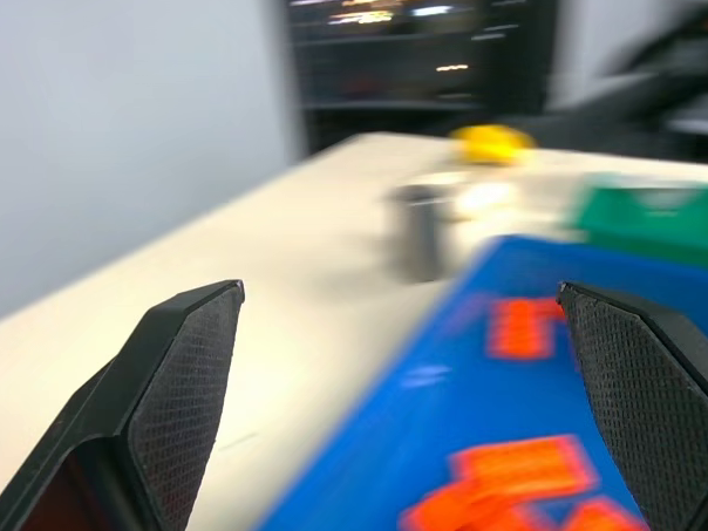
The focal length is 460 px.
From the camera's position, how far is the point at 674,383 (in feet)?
0.21

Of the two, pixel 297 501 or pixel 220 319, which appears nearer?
pixel 220 319

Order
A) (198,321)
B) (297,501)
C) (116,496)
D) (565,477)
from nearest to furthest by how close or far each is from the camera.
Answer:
(116,496) → (198,321) → (297,501) → (565,477)

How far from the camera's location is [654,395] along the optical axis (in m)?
0.07

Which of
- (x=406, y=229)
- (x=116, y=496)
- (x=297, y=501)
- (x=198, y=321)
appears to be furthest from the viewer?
(x=406, y=229)

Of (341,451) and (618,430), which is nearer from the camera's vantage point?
(618,430)

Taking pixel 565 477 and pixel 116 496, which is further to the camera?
pixel 565 477

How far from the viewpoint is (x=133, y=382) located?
0.202 feet

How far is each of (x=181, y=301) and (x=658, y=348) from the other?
0.08 meters

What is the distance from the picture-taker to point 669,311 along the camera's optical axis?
0.249 ft

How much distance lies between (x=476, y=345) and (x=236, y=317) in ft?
0.89

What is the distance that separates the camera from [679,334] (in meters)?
0.07

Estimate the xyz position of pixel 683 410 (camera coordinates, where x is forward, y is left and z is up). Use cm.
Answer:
(6.3, -4.6, -2.0)

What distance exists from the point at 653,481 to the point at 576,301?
0.121ft

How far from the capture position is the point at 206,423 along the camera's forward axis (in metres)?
0.08

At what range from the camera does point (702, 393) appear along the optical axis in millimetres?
61

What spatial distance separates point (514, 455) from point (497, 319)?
12.2 cm

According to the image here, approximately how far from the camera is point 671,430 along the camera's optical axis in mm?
65

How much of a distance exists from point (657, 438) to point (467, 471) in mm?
202

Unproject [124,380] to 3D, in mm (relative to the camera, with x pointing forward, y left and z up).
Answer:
(62, 31, -15)

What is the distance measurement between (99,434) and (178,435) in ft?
0.05

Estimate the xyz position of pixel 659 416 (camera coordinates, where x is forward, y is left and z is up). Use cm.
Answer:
(6.8, -4.5, -2.3)

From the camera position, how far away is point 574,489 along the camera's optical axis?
0.787 ft
